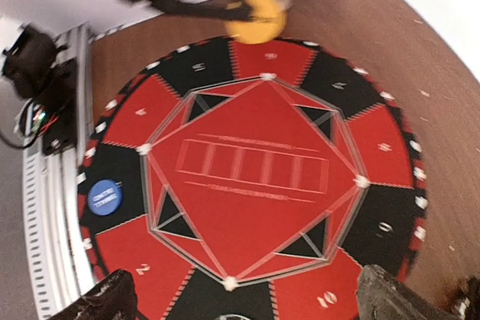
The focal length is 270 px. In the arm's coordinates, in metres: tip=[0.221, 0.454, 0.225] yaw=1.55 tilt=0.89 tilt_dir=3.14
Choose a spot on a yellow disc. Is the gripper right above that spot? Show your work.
Yellow disc: pixel (269, 14)
Spot straight below the gripper: (252, 277)
Offset right in the picture: about 0.024 m
Offset up in the picture: about 0.211 m
Picture right, in the arm's axes = (cos(yaw), sin(yaw)) = (cos(1.55), sin(1.55)) = (0.021, 1.000)
Picture up, in the arm's axes = (-sin(yaw), cos(yaw)) = (-1.000, 0.021)
Move = offset right * picture right + offset up * picture up = 0.024 * (0.021, 1.000) + 0.211 * (-1.000, 0.021) = (-0.210, 0.028) m
New position = tip + move = (0.221, 0.454) + (-0.210, 0.028) = (0.011, 0.482) m
Length of the move = sqrt((-0.210)^2 + 0.028^2) = 0.212 m
Lined up (within 0.02 m)? 0.212 >= 0.02, so no
